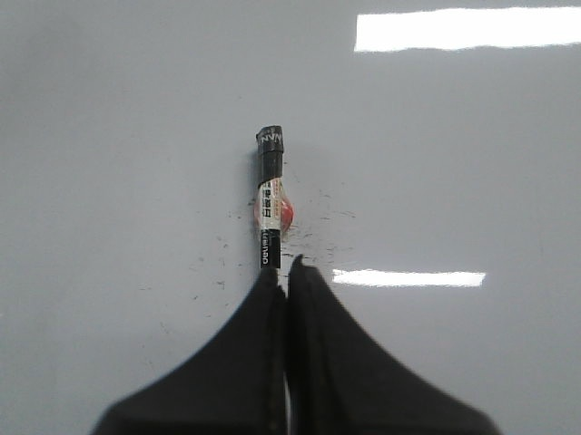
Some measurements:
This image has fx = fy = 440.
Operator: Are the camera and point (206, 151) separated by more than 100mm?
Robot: yes
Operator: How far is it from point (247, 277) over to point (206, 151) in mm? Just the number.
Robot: 107
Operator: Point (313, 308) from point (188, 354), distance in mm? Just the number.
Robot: 254
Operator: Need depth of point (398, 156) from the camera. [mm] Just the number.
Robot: 356
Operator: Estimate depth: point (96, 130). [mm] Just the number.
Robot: 366
